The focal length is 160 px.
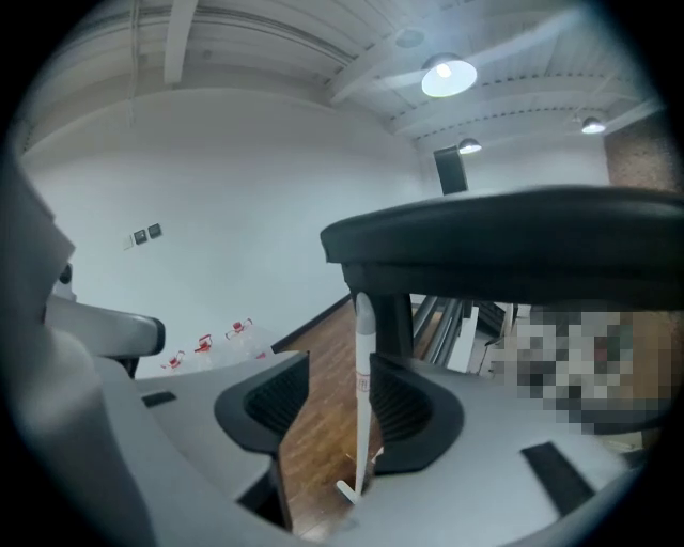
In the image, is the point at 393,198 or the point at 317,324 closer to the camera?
the point at 317,324

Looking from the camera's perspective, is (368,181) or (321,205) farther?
(368,181)

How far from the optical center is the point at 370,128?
2.39 metres

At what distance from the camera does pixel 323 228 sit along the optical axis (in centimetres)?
182.7

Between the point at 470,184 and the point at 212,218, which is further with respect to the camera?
the point at 470,184

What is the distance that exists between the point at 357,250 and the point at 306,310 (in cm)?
169.6

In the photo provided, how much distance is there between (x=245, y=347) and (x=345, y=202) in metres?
1.97

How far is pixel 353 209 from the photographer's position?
214.3 centimetres

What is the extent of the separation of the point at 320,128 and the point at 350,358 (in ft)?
8.65

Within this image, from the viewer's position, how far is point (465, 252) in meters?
0.09

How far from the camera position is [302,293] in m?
1.70

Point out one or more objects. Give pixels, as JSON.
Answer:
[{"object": "thin white handle", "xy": [364, 395]}, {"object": "black railing", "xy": [513, 251]}]

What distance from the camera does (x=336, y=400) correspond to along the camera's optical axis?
89.4 cm

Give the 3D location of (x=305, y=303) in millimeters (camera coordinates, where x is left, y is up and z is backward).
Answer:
(392, -350, -1723)

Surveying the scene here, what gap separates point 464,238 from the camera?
0.291ft

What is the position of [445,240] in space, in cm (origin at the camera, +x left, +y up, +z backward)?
(-7.1, 2.1, -9.8)

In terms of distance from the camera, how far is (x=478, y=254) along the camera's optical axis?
86 millimetres

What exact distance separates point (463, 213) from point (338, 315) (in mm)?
1868
